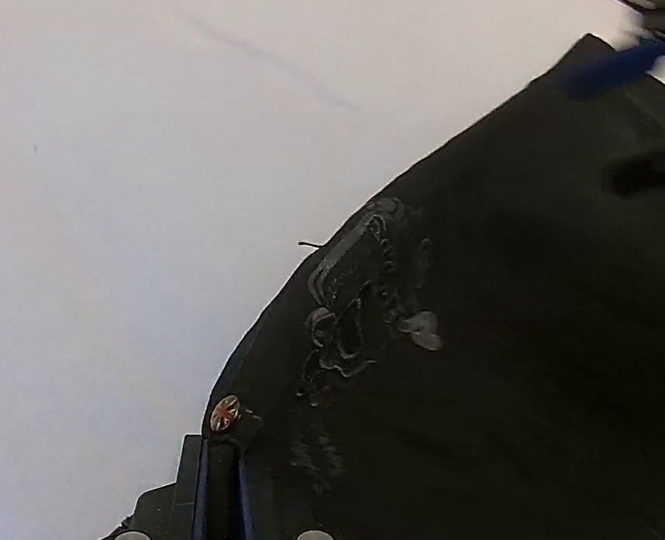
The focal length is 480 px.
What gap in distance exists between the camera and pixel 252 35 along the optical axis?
1.222ft

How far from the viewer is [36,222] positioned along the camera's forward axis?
230 mm

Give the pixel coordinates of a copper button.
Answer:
[225,410]

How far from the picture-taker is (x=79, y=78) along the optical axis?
31.7 cm

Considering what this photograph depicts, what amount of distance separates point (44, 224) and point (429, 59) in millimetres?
330

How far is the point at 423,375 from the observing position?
197 millimetres

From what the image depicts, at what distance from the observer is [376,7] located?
443mm

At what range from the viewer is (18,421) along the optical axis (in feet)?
0.55

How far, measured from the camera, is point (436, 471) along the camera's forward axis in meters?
0.18

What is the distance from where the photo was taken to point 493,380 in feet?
0.67

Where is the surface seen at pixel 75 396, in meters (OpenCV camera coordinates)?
(-0.108, 0.053, 0.178)

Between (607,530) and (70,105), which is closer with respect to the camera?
(607,530)

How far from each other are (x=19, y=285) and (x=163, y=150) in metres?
0.12

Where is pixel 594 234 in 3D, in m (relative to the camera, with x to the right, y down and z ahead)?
(0.153, -0.024, 0.247)

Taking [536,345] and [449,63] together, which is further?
[449,63]

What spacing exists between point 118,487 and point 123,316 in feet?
0.26

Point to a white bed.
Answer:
(80, 177)

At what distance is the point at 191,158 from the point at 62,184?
0.08 meters

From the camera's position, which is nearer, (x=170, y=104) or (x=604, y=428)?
(x=604, y=428)
